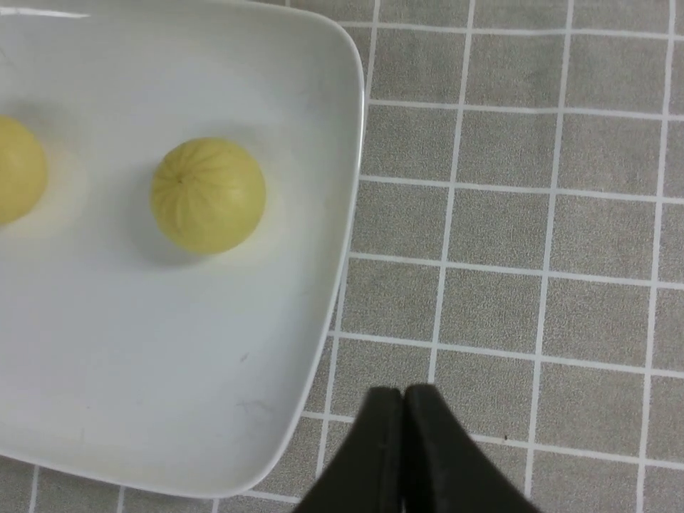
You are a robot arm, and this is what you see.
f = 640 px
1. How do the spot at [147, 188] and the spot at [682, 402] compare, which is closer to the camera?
the spot at [682, 402]
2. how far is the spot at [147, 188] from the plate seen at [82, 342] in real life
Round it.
about 0.09 meters
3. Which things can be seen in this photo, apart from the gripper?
Two yellow round objects, white dish, grid-patterned cloth
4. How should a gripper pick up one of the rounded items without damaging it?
Grip gently around its sides
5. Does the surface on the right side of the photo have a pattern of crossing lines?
Yes, it has pale lines crossing to form a grid.
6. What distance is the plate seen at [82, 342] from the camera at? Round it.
about 0.34 meters
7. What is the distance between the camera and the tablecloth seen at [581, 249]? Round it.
about 0.30 meters
